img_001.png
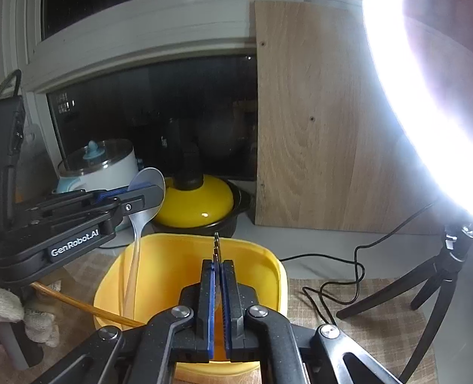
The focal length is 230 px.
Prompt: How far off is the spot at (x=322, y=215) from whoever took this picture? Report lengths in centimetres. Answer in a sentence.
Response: The spot at (x=322, y=215) lies at roughly 42.0 centimeters from the camera.

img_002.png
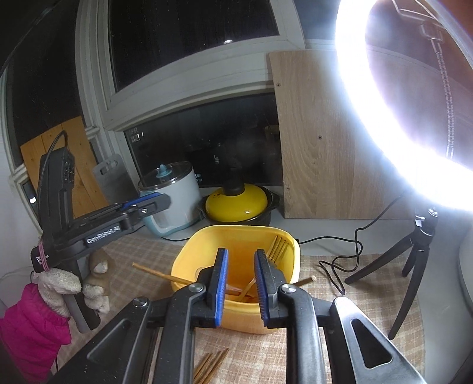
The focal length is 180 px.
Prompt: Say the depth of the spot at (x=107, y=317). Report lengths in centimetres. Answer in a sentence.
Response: The camera sees the spot at (x=107, y=317) at a depth of 26.3 centimeters.

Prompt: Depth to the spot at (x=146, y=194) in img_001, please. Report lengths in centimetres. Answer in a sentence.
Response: The spot at (x=146, y=194) in img_001 is at a depth of 18.1 centimeters.

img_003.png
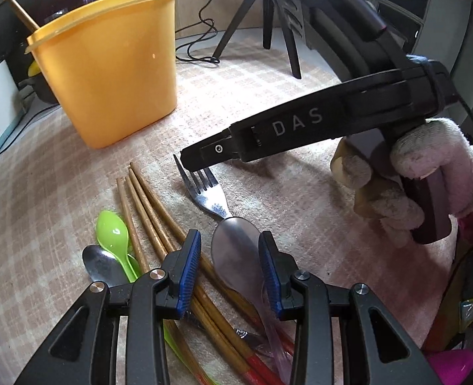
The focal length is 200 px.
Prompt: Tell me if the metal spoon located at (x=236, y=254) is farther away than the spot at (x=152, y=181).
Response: nope

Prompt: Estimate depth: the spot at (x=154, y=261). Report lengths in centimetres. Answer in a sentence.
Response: In camera coordinates, the spot at (x=154, y=261) has a depth of 12.1 centimeters.

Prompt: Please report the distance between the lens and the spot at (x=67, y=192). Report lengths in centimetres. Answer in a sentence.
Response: The spot at (x=67, y=192) is at a depth of 14.0 centimeters.

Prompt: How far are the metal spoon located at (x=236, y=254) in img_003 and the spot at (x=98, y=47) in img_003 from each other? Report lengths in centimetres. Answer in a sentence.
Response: As the crow flies, the metal spoon located at (x=236, y=254) in img_003 to the spot at (x=98, y=47) in img_003 is 16.5 centimeters.

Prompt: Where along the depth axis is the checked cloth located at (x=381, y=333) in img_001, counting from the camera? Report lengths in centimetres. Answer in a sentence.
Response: From the look of it, the checked cloth located at (x=381, y=333) in img_001 is 23.0 centimeters from the camera.

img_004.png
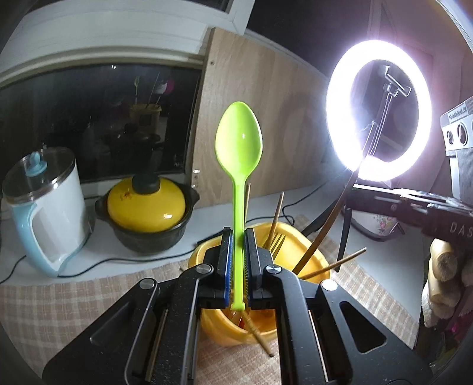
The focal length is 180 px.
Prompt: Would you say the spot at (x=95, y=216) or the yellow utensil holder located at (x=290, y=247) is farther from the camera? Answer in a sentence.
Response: Seen from the camera, of the spot at (x=95, y=216) and the yellow utensil holder located at (x=290, y=247) the further one is the spot at (x=95, y=216).

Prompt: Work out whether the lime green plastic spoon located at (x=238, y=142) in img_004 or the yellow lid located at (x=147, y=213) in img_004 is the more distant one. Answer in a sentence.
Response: In terms of distance to the camera, between the lime green plastic spoon located at (x=238, y=142) in img_004 and the yellow lid located at (x=147, y=213) in img_004 the larger belongs to the yellow lid.

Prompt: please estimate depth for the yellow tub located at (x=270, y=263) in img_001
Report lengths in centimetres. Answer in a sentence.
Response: The distance from the camera to the yellow tub located at (x=270, y=263) in img_001 is 18.6 centimeters.

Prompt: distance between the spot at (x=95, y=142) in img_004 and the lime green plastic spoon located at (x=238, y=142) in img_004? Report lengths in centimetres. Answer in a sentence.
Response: distance from the spot at (x=95, y=142) in img_004 to the lime green plastic spoon located at (x=238, y=142) in img_004 is roughly 38.5 centimeters

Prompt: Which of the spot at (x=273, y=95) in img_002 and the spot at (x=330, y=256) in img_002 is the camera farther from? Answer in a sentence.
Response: From the camera's viewpoint, the farther of the spot at (x=273, y=95) in img_002 and the spot at (x=330, y=256) in img_002 is the spot at (x=273, y=95) in img_002.

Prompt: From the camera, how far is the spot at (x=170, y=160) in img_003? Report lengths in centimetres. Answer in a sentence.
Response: The spot at (x=170, y=160) in img_003 appears at a camera distance of 16.5 centimeters.

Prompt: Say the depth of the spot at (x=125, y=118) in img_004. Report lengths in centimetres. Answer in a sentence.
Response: Seen from the camera, the spot at (x=125, y=118) in img_004 lies at a depth of 34.0 centimeters.

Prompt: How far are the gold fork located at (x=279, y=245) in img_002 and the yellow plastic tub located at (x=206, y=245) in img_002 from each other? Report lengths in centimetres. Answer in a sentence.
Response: The real-world distance between the gold fork located at (x=279, y=245) in img_002 and the yellow plastic tub located at (x=206, y=245) in img_002 is approximately 10.2 centimeters.

